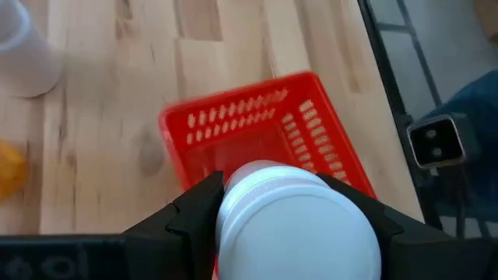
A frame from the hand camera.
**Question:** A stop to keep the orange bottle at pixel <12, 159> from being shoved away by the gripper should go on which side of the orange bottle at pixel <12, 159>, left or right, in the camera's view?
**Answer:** left

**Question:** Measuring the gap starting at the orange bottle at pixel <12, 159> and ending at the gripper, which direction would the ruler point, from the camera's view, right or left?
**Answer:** right

